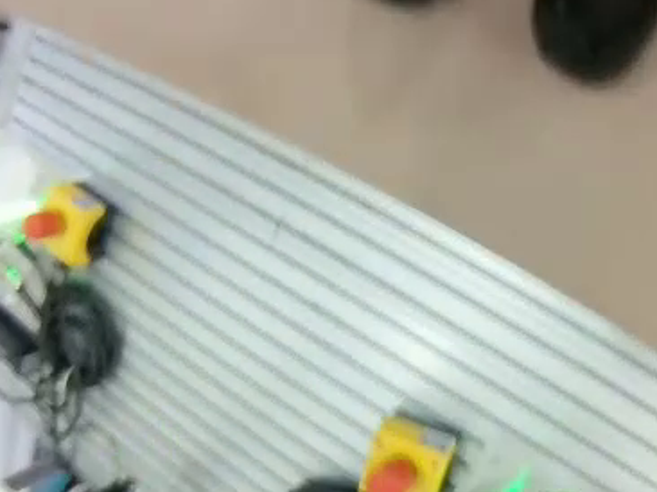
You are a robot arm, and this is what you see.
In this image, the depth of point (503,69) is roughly 41.5 cm.
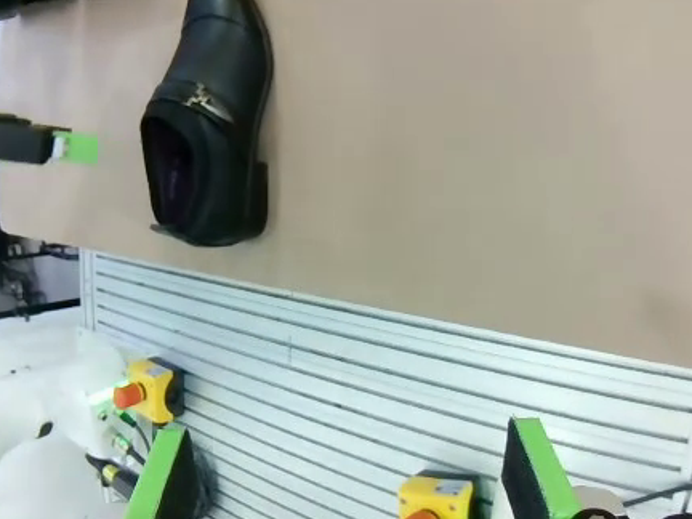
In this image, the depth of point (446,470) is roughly 61.0 cm.
